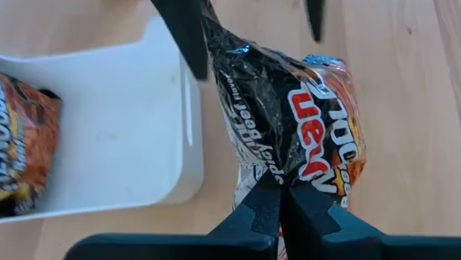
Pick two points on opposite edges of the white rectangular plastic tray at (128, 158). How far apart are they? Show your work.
Actual span ~ 14.8 cm
Edges: (77, 53), (95, 210)
Span in the image = sqrt((95 - 77)**2 + (210 - 53)**2) = 158 px
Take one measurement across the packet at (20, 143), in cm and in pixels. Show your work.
Actual span ~ 11.1 cm
Edges: (20, 82), (20, 213)
Span in the image = 213 - 82 = 131 px
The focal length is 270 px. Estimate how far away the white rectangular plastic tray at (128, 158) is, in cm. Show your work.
Distance from the camera = focal length * actual span / span in the image = 270 * 14.8 / 158 = 25.3 cm
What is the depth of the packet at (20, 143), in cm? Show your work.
Distance from the camera = focal length * actual span / span in the image = 270 * 11.1 / 131 = 22.9 cm
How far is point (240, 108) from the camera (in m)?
0.10
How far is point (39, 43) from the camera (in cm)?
31.2
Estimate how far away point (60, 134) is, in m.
0.27
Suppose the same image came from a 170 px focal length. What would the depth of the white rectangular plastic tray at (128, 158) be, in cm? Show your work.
Distance from the camera = focal length * actual span / span in the image = 170 * 14.8 / 158 = 15.9 cm
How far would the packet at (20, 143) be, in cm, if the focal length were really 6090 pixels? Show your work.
Distance from the camera = focal length * actual span / span in the image = 6090 * 11.1 / 131 = 516.0 cm
